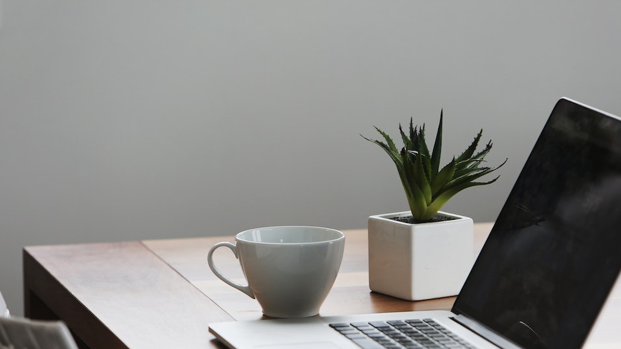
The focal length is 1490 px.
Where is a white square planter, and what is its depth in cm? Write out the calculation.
Location: (419, 256)
Endpoints: (368, 257), (472, 254)
Apparent size = √((472 − 368)² + (257 − 254)²) = 104 px
True size ≈ 10.0 cm
Depth = focal length × true size / apparent size = 1490 × 10.0 / 104 = 143.3 cm
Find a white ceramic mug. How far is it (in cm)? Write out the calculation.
Location: (287, 267)
Endpoints: (209, 267), (339, 267)
Apparent size = 339 − 209 = 130 px
True size ≈ 11.8 cm
Depth = focal length × true size / apparent size = 1490 × 11.8 / 130 = 135.2 cm
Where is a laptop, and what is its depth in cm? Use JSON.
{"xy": [500, 287], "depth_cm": 130.7}
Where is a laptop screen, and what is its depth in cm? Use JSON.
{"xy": [567, 229], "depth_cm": 125.1}
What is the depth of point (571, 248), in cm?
123.2
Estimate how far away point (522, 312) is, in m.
1.259
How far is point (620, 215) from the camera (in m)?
1.192
